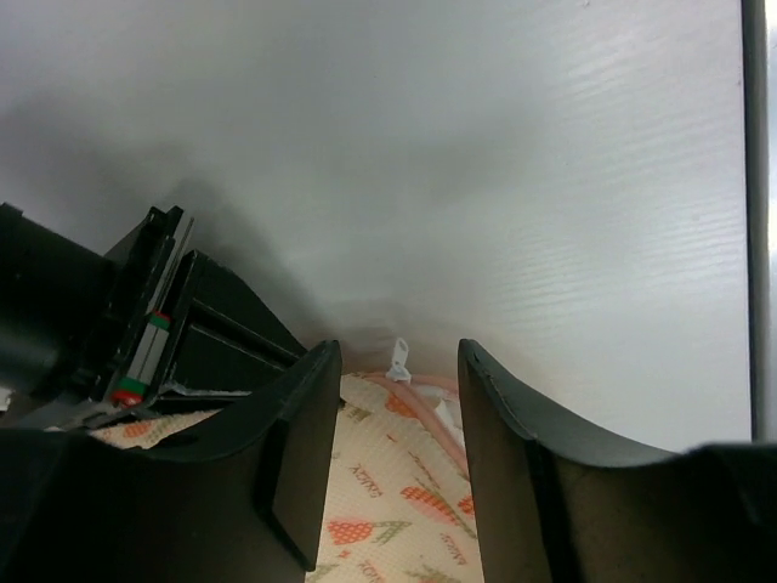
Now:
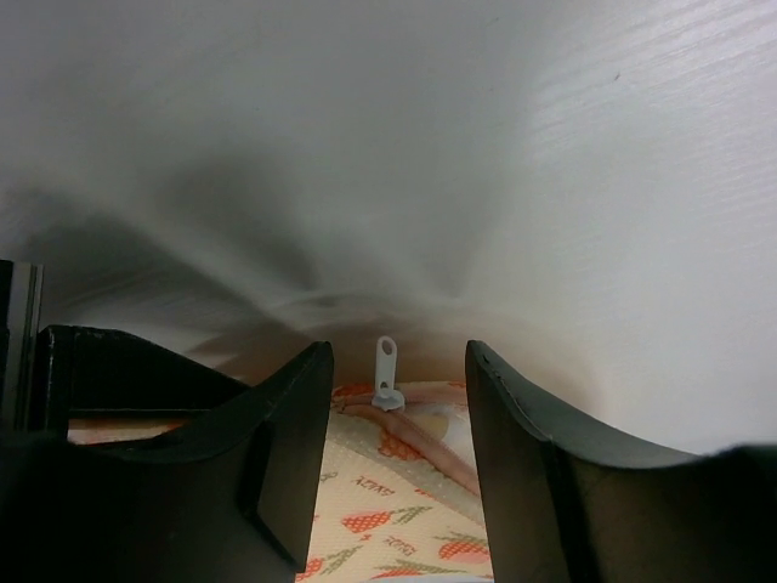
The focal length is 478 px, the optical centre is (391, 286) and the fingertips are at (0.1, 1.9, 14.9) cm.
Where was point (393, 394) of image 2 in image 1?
[403, 370]
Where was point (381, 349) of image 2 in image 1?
[398, 344]
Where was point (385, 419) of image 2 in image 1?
[394, 387]
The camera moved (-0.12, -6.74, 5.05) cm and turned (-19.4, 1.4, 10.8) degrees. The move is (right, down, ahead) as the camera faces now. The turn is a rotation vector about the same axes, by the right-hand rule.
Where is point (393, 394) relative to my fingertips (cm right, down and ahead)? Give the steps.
Match in image 1: (403, 370)
Lens distortion: small
With the camera's turn undone = (403, 370) rotated by (19.4, -1.4, -10.8) degrees = (391, 205)
Shift in y = 205 − 394 = -189 px
Pixels from centre = 205 − 286 = -81 px
Depth = (focal length × move down − pixels from centre × move ahead) / shift = (478 × (-6.74) − (-81) × 5.05) / (-189) = (-3221.72 − (-409.05)) / (-189) = -2812.67 / (-189) = 14.9 cm
Right of the camera = (x − centre x) × depth / focal length = (393 − 391) × 14.9 / 478 = 0.1 cm
Down from the camera = (y − centre y) × depth / focal length = (394 − 286) × 14.9 / 478 = 3.4 cm
Offset = (right, down, depth) − fingertips = (0.1, 3.4, 14.9) − (0.1, 1.9, 14.9) = (0.0, 1.5, 0.0) cm
Is that point where the fingertips would close? yes
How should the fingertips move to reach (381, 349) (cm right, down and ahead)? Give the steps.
Match in image 1: (398, 344)
Lens distortion: small
With the camera's turn undone = (398, 344) rotated by (19.4, -1.4, -10.8) degrees = (382, 180)
Shift in y = 180 − 349 = -169 px
Pixels from centre = 180 − 286 = -106 px
Depth = (focal length × move down − pixels from centre × move ahead) / shift = (478 × (-6.74) − (-106) × 5.05) / (-169) = (-3221.72 − (-535.3)) / (-169) = -2686.42 / (-169) = 15.9 cm
Right of the camera = (x − centre x) × depth / focal length = (381 − 391) × 15.9 / 478 = -0.3 cm
Down from the camera = (y − centre y) × depth / focal length = (349 − 286) × 15.9 / 478 = 2.1 cm
Offset = (right, down, depth) − fingertips = (-0.3, 2.1, 15.9) − (0.1, 1.9, 14.9) = (-0.4, 0.2, 1.0) cm
Is that point where the fingertips would close? maybe
